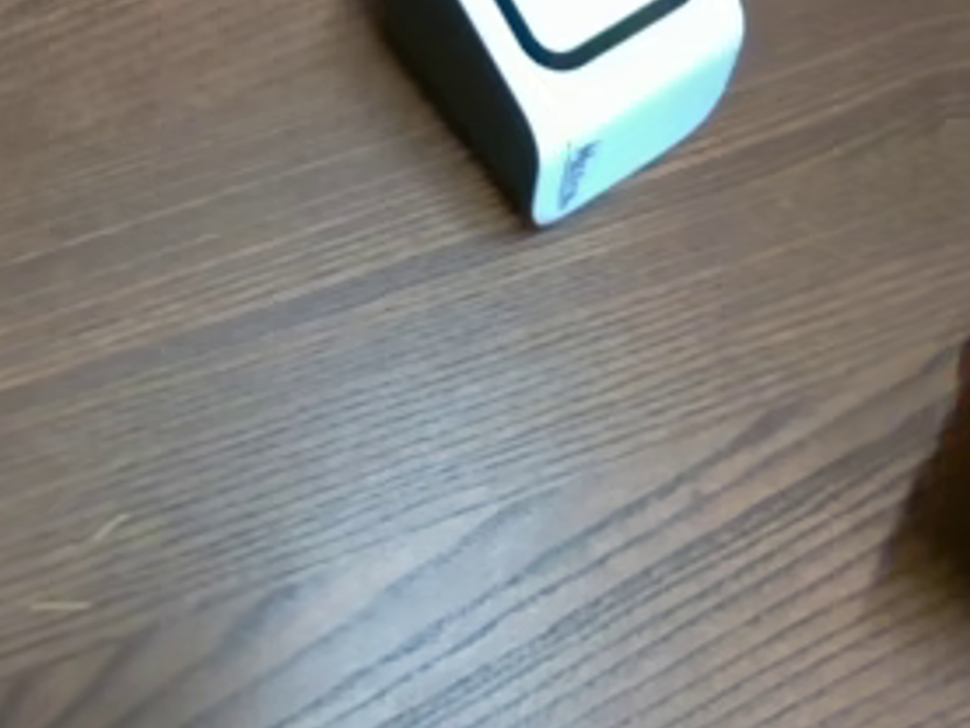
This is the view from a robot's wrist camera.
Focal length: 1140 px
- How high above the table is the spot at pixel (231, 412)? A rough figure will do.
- ~0 millimetres.
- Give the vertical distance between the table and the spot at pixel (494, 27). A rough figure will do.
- ~72 millimetres.
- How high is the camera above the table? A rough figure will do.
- ~366 millimetres.
